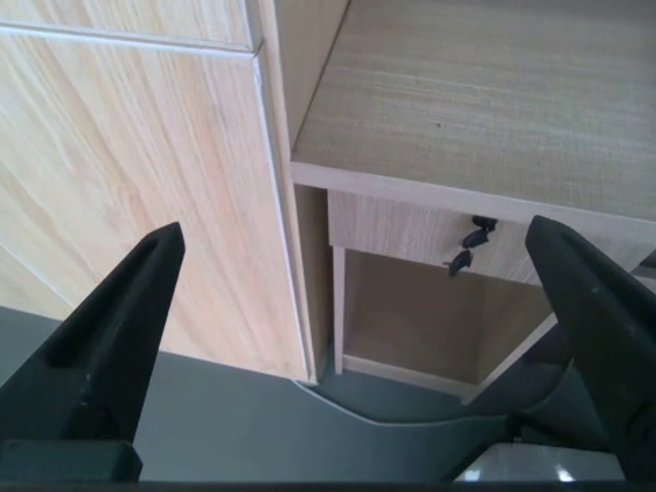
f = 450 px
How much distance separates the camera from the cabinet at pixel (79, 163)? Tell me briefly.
Roughly 424 mm.
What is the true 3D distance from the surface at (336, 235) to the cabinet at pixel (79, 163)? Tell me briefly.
They're about 267 mm apart.
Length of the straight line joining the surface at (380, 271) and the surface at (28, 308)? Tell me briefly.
868 mm
